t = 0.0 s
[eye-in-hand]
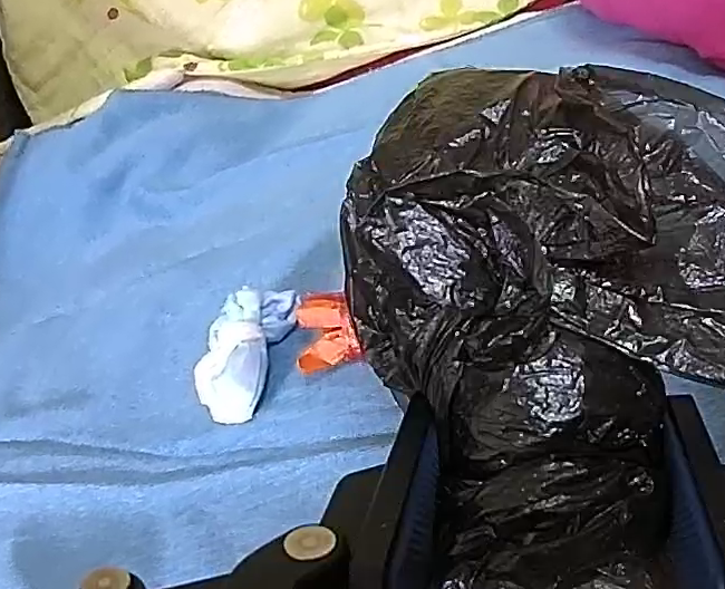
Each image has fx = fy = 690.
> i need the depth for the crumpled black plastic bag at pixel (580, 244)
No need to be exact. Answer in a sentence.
Its depth is about 101 millimeters.
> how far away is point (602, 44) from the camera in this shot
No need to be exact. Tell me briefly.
559 millimeters, roughly.
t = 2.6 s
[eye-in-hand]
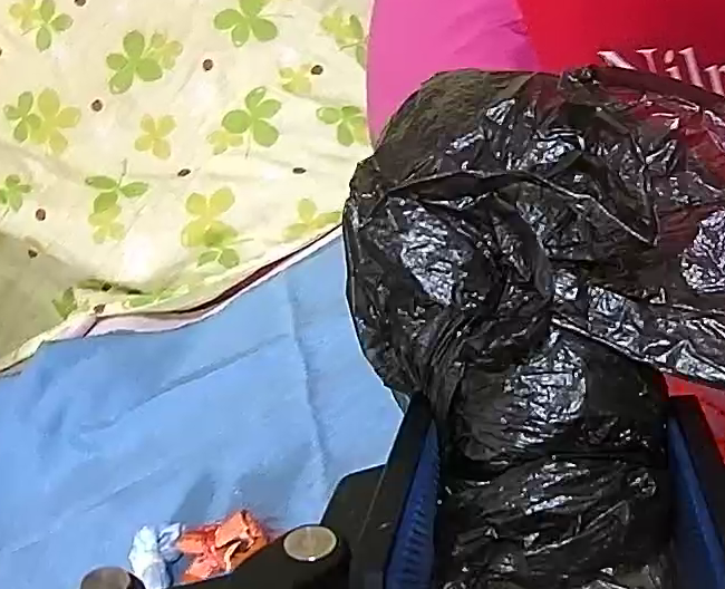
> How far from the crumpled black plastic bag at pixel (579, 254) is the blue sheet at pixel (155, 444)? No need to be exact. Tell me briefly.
Just about 628 millimeters.
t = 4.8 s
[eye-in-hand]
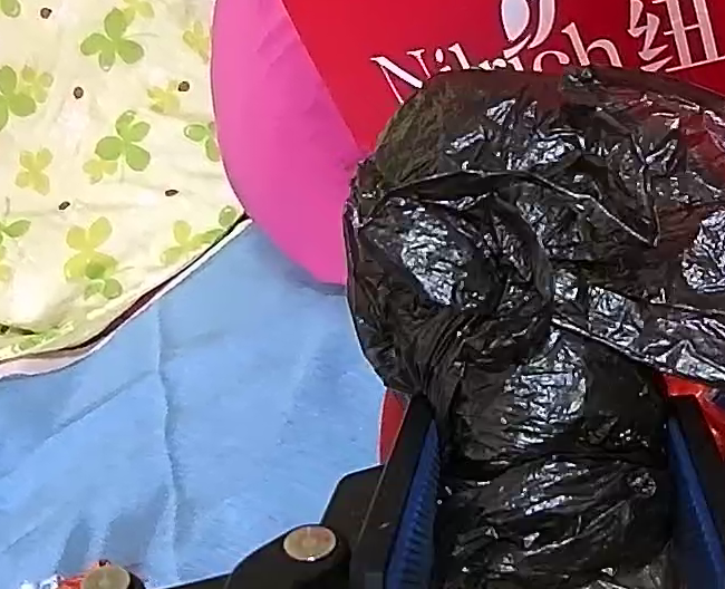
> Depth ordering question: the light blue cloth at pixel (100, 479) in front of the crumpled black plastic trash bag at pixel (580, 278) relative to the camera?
no
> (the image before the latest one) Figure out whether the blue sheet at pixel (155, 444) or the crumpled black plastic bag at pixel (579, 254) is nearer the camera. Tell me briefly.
The crumpled black plastic bag, I think.
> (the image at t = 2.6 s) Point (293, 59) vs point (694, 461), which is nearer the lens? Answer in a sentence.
Point (694, 461) is closer.
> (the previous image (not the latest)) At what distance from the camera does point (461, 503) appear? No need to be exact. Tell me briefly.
Depth: 102 millimeters.
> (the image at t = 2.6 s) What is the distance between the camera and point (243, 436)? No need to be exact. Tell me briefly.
About 580 millimeters from the camera.
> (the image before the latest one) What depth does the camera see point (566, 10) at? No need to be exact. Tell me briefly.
353 millimeters or so.
